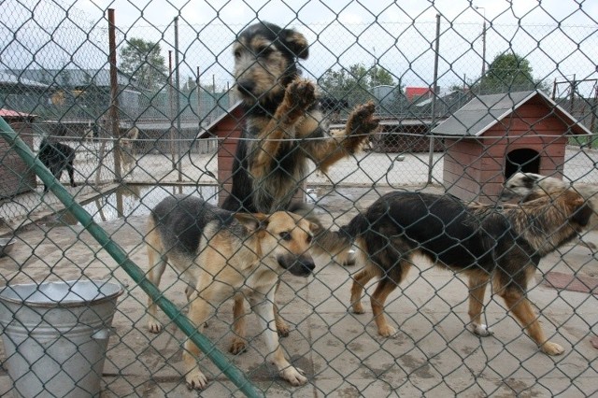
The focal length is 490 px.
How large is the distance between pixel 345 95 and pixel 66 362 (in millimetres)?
2082

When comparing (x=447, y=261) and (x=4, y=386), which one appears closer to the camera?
(x=4, y=386)

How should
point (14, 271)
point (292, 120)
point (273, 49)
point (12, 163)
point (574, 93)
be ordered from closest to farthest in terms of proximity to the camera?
point (574, 93) < point (292, 120) < point (273, 49) < point (14, 271) < point (12, 163)

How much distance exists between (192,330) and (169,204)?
5.96 feet

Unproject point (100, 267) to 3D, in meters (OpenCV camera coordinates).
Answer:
(-2.34, 0.81, 5.74)

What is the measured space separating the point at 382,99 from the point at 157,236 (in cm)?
256

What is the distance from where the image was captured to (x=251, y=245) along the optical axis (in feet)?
10.5

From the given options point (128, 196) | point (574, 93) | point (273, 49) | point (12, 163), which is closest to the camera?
point (574, 93)

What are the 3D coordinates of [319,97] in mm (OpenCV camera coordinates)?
(150, -756, 3631)

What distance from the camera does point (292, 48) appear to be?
3738 millimetres

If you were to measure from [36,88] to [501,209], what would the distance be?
6.07m

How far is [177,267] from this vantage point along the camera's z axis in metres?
3.95

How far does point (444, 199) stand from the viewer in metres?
3.78

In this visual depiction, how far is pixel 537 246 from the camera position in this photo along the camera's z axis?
3.63m

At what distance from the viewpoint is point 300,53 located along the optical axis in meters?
3.76

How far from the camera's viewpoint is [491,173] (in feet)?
25.3

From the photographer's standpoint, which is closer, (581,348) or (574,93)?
(574,93)

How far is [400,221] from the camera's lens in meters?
3.95

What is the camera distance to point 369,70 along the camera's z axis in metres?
1.85

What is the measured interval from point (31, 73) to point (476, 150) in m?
6.53

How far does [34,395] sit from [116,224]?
17.7 feet

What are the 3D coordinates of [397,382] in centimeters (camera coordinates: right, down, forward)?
(68, 126, 334)

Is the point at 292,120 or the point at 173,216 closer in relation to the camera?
the point at 292,120
